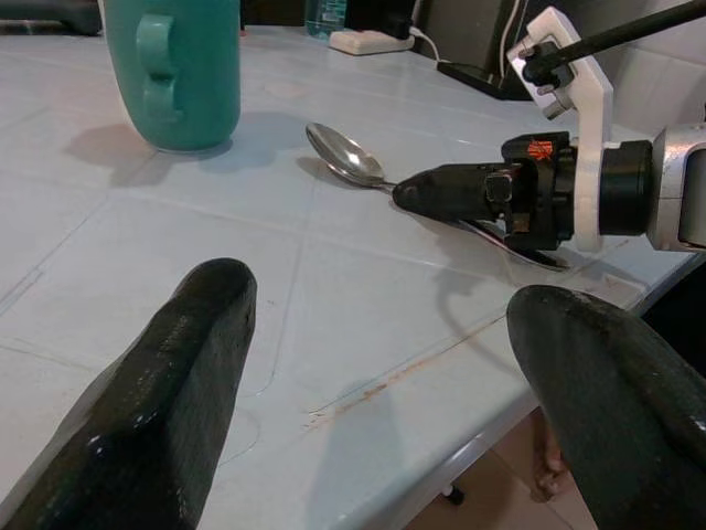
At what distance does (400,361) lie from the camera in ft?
0.593

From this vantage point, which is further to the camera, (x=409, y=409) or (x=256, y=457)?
(x=409, y=409)

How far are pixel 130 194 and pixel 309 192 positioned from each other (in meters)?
0.104

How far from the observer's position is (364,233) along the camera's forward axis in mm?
254

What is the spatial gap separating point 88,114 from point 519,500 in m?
0.956

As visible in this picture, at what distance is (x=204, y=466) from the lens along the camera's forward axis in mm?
72

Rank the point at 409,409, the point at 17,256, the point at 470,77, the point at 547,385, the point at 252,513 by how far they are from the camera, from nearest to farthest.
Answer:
the point at 547,385, the point at 252,513, the point at 409,409, the point at 17,256, the point at 470,77

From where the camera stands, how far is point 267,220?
0.252 metres

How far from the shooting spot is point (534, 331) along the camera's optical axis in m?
0.093

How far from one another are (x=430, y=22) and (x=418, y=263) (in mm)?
802

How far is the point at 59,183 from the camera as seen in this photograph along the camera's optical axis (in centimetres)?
25.6

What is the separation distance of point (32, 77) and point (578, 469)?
1.700 ft

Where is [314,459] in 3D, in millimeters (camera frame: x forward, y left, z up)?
(140, 13, -62)

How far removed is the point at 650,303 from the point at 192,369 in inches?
10.85

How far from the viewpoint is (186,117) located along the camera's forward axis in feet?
0.895

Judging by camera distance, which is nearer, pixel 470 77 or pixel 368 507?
pixel 368 507

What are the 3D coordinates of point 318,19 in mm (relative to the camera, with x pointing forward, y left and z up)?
(754, 67, 415)

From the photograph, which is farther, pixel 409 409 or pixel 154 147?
pixel 154 147

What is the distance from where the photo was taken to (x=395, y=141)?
15.05 inches

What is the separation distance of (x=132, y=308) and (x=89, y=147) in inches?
7.02

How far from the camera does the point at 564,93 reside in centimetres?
20.7

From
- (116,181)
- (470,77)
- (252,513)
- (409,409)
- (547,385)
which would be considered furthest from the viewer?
(470,77)

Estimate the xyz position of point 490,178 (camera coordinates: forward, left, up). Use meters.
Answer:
(0.227, -0.067, 0.043)
